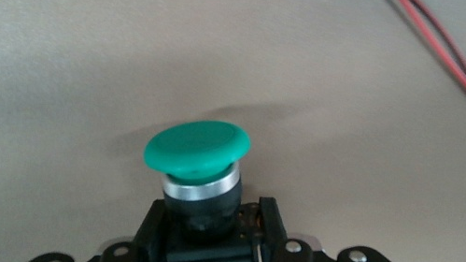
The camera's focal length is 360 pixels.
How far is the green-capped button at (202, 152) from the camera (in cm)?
14.5
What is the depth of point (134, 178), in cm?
17.1
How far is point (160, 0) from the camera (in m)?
0.16
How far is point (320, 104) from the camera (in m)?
0.17
